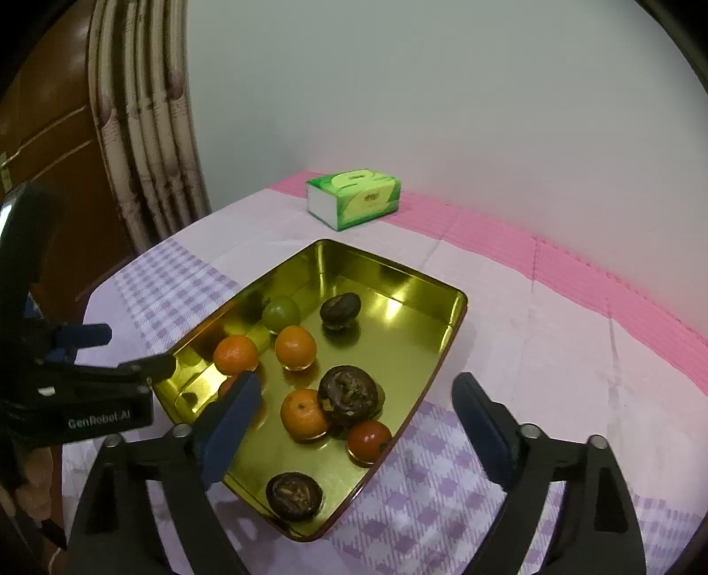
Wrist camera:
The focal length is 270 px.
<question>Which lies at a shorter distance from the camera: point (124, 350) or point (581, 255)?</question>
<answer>point (124, 350)</answer>
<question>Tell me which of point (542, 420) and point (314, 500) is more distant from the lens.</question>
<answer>point (542, 420)</answer>
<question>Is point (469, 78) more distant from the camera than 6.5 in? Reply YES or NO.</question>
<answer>YES</answer>
